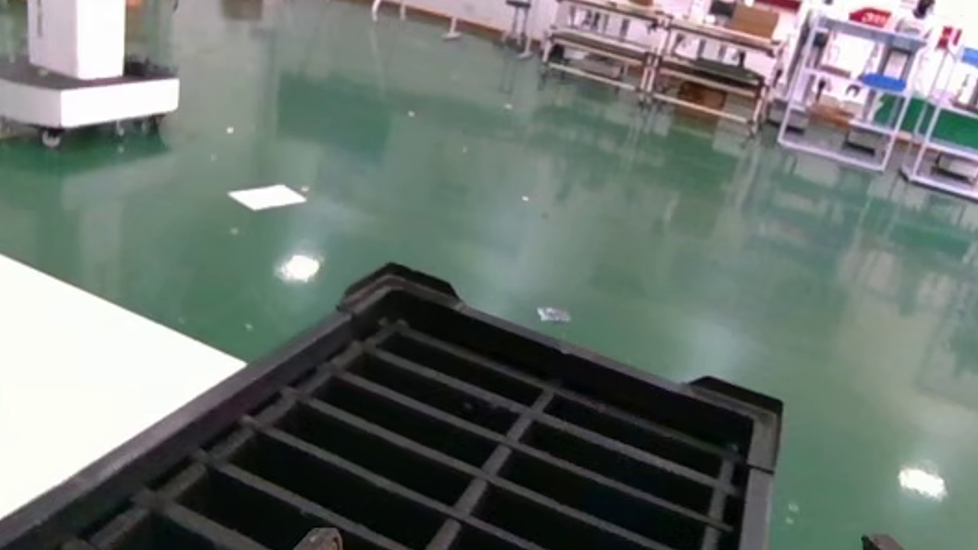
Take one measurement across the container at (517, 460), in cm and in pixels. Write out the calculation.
Actual size ≈ 39.1 cm
Opposite edges: (76, 472), (773, 472)
Size in pixels = 773 - 76 = 697 px
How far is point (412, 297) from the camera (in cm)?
58.3
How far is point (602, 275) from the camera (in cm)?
283.9
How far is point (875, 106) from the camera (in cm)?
575.2
